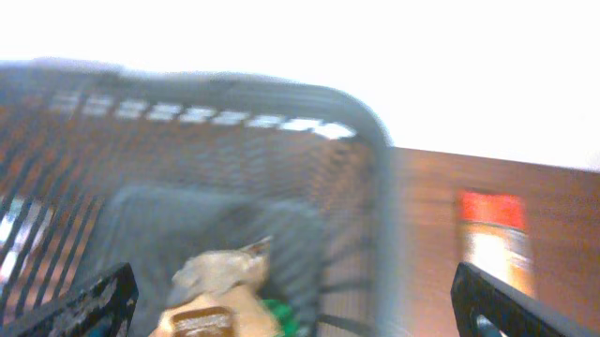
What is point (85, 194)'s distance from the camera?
0.44 m

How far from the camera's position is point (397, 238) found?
231mm

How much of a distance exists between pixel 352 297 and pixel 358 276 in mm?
23

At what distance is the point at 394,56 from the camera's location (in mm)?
386

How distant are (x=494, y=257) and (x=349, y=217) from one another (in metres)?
0.28

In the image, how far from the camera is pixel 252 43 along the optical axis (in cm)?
40.0

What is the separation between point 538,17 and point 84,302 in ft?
1.39

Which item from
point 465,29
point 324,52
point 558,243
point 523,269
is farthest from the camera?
point 558,243

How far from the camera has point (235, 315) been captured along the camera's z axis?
13.57 inches

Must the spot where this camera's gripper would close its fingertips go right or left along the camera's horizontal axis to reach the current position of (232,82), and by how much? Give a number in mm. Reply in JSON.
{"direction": "left", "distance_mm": 64}

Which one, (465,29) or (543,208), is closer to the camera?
(465,29)

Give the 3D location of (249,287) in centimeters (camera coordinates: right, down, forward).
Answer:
(-6.3, 16.1, 40.5)

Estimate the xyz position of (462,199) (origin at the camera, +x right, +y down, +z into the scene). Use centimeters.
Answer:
(29.2, 5.7, 53.5)

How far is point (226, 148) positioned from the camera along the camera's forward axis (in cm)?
39.0

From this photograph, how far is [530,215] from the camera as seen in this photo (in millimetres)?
524

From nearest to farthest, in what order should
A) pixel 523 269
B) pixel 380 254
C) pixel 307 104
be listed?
pixel 380 254, pixel 307 104, pixel 523 269

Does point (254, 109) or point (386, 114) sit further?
point (386, 114)

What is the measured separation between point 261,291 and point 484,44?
0.43 metres

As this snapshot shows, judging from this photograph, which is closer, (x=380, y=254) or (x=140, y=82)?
(x=380, y=254)

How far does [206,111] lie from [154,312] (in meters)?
0.31

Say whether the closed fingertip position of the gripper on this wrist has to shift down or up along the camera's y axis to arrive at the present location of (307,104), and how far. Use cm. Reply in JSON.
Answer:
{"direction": "up", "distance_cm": 9.6}

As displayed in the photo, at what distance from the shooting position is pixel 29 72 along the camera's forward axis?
0.984 ft

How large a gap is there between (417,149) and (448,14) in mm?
294

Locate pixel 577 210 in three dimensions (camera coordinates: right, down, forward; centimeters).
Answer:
(49.0, 7.5, 52.8)

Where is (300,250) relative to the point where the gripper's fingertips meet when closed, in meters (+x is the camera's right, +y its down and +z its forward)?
(0.005, 0.093, 0.373)

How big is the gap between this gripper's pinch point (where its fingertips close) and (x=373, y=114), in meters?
0.21

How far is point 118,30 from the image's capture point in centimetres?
41.2
